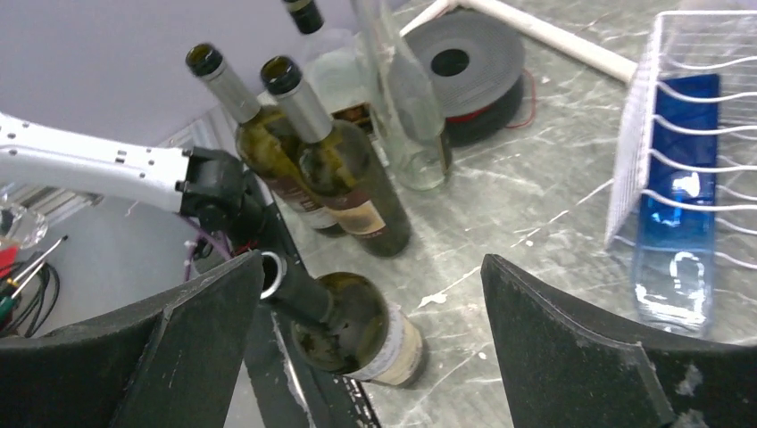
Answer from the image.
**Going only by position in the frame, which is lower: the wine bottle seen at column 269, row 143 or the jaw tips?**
In the frame, the jaw tips appear lower than the wine bottle seen at column 269, row 143.

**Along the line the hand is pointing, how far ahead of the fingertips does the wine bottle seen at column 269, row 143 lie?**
Still 21.7 centimeters.

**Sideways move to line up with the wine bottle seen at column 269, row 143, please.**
Probably 11.1 centimeters to the left.

